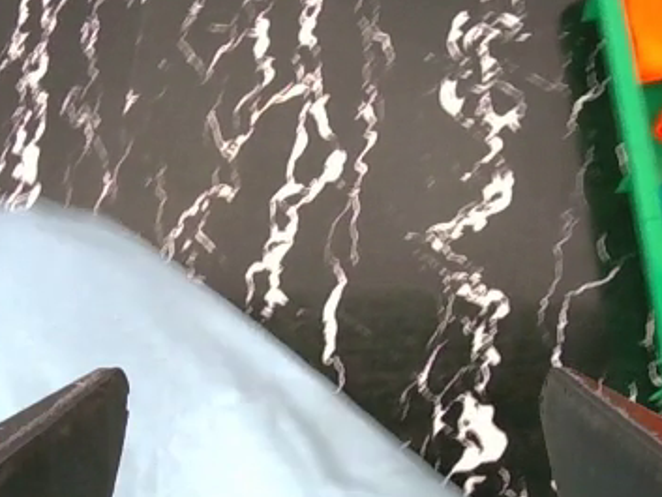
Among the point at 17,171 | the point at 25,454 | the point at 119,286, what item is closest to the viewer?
the point at 25,454

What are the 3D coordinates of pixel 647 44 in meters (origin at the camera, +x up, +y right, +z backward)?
(0.119, 0.186, -0.433)

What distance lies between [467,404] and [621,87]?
19.4 cm

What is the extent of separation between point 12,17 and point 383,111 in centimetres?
30.5

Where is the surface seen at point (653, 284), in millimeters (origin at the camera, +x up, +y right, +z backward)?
(-18, 160, -361)

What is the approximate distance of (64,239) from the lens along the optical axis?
49.4 cm

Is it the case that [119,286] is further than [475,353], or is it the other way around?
[119,286]

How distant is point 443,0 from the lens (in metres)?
0.515

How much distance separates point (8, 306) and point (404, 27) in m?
0.325

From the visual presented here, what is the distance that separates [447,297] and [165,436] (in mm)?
188

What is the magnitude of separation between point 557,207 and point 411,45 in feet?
0.498

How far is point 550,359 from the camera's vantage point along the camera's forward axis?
41.5cm

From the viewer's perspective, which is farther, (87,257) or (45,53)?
(45,53)

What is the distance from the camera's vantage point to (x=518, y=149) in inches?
18.33

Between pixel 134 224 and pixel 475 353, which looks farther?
pixel 134 224

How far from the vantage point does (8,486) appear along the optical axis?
9.6 cm

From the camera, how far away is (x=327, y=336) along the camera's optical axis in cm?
44.2

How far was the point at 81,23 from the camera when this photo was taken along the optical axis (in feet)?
1.840

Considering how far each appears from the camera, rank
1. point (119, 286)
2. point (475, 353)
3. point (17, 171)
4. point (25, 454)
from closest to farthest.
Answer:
1. point (25, 454)
2. point (475, 353)
3. point (119, 286)
4. point (17, 171)

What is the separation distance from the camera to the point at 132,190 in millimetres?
502

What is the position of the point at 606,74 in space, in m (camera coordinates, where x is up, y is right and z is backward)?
(0.112, 0.177, -0.474)

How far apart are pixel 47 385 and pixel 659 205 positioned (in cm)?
37.1

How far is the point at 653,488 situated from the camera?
9.6 centimetres
